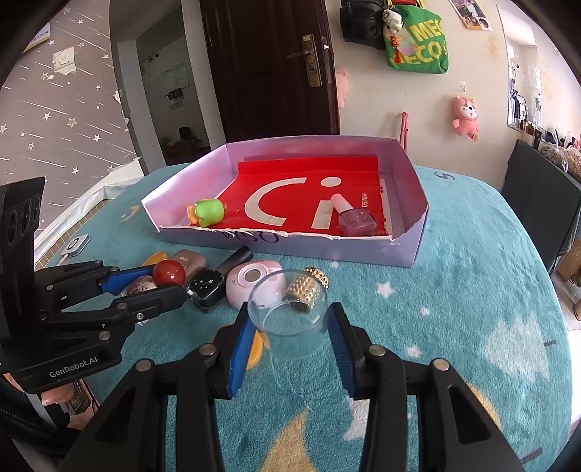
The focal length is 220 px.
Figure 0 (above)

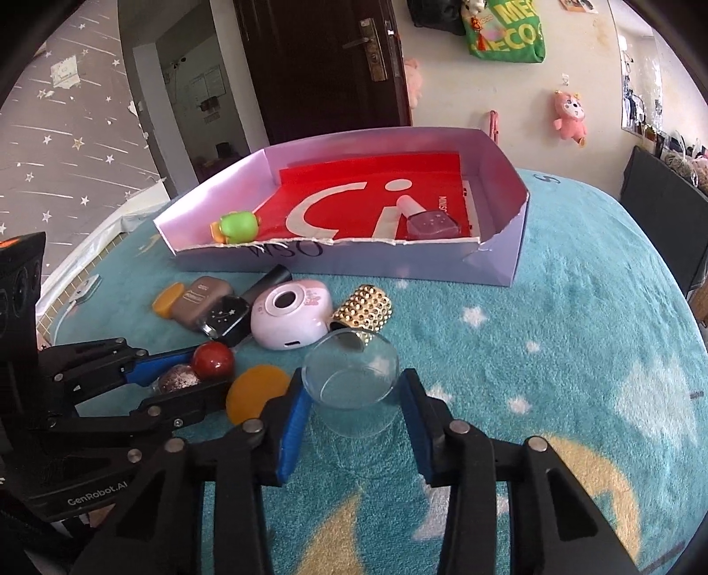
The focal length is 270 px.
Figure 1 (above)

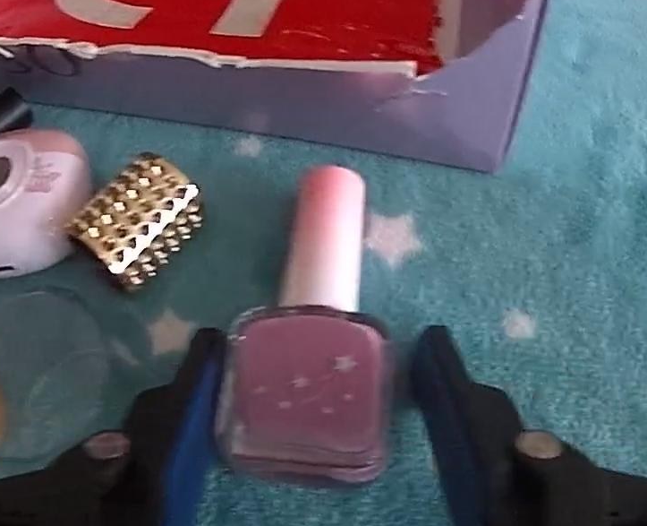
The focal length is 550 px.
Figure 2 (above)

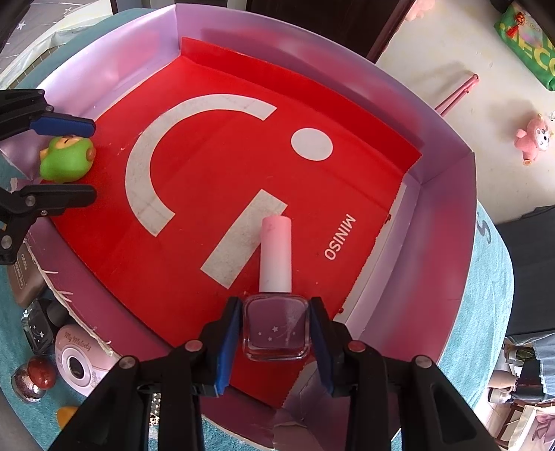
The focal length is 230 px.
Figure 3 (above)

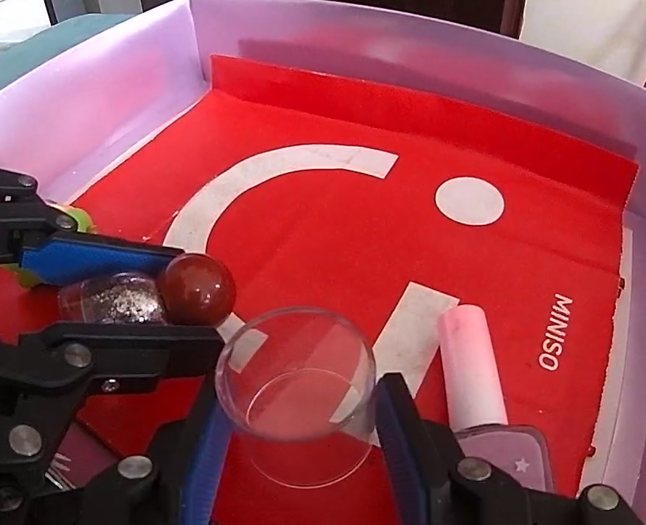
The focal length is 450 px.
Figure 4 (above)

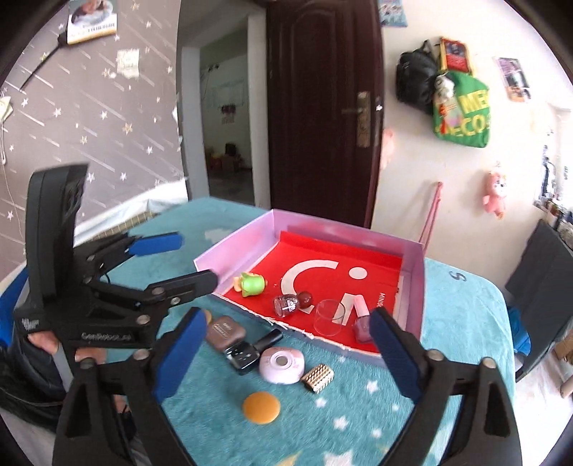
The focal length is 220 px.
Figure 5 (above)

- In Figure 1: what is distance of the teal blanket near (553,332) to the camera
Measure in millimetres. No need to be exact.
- about 128 mm
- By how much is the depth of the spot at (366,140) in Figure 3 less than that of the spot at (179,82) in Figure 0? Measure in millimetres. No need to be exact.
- 2743 mm
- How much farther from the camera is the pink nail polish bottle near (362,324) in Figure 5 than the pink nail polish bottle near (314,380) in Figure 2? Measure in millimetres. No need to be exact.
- 153 mm
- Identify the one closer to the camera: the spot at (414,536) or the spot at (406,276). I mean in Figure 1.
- the spot at (414,536)
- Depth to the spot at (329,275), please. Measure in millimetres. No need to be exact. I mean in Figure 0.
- about 196 mm
